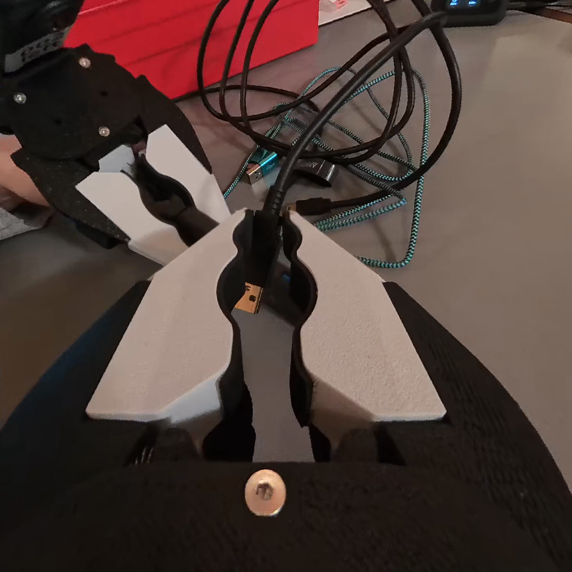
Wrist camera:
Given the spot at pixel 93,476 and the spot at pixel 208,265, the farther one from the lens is the spot at pixel 208,265.
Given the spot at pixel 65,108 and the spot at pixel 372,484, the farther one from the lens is the spot at pixel 65,108.
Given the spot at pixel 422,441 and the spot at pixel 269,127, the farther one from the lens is the spot at pixel 269,127.
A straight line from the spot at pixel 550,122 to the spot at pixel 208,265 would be 310 millimeters long.
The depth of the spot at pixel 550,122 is 274 millimeters.
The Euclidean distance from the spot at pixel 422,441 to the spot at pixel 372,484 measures 15 millimeters.
